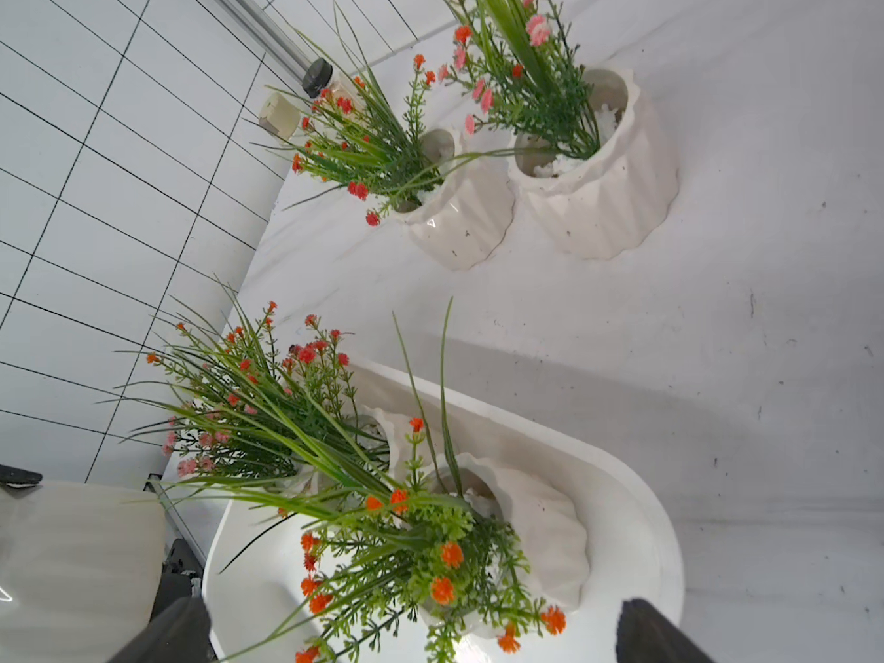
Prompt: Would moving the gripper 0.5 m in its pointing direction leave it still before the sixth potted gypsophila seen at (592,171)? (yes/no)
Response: no

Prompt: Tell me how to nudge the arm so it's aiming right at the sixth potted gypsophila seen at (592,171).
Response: right: 0.103 m and up: 0.071 m

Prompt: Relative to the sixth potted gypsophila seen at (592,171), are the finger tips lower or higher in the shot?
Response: lower

